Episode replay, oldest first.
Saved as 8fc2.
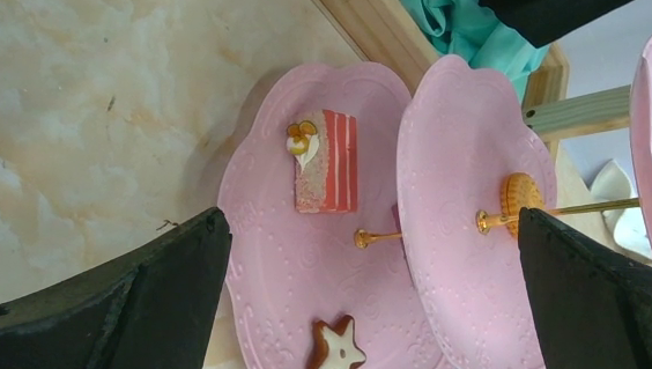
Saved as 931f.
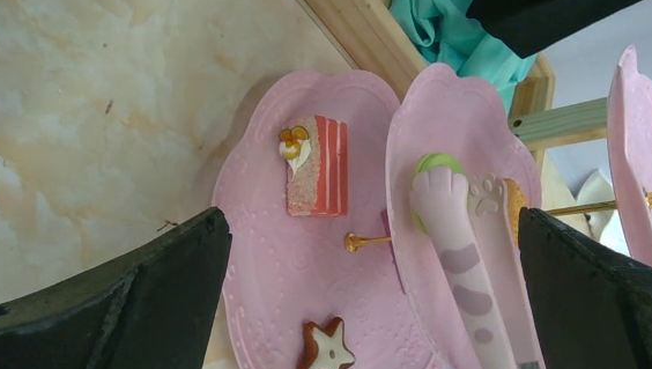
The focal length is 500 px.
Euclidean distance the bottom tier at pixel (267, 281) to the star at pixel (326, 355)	6.4 cm.
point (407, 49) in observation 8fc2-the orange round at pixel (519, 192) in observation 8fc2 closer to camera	The orange round at pixel (519, 192) in observation 8fc2.
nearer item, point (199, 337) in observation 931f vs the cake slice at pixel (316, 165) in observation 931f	Point (199, 337) in observation 931f.
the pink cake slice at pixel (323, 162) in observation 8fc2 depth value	31.6 cm.
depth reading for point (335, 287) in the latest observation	36.1 cm.
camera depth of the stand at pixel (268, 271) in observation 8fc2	31.1 cm.
